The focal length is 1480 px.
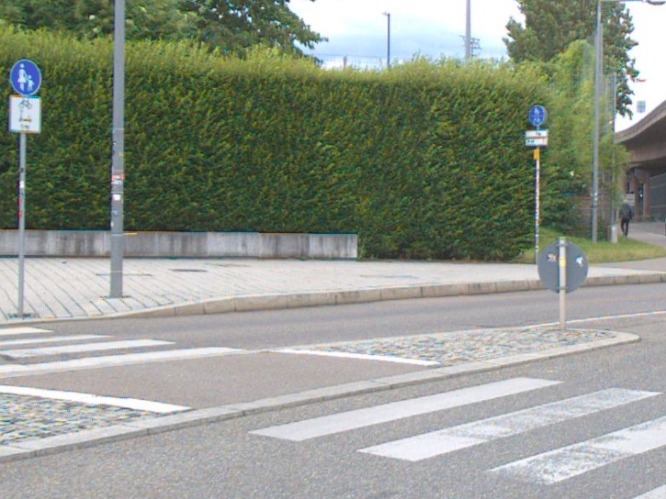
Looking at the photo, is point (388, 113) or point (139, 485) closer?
point (139, 485)

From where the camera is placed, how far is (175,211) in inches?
1158

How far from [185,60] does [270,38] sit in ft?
14.8

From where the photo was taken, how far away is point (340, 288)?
22.0 meters

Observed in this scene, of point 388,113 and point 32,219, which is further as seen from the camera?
point 388,113

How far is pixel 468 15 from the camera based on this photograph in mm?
61900

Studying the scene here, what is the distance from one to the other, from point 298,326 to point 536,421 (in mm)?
7477

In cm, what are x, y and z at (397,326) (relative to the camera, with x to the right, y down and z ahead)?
(78, 88, 1785)

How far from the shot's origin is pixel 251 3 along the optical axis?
110 ft

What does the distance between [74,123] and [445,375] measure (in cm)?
1704

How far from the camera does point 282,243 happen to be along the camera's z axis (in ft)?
97.7

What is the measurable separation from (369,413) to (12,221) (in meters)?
18.9

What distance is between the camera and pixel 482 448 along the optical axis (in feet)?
30.4

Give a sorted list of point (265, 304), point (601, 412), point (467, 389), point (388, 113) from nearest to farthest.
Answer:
point (601, 412) < point (467, 389) < point (265, 304) < point (388, 113)

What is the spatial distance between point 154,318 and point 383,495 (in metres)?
11.1

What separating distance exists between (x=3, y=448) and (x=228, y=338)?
7361mm

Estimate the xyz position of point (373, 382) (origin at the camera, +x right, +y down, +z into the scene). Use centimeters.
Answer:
(34, 104, 1219)

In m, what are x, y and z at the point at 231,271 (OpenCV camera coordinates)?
(-1.73, 0.37, 25.79)

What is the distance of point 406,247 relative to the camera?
32.0 meters

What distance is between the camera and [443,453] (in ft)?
29.6

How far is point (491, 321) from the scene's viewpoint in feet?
62.3

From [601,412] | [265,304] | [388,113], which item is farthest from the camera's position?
[388,113]
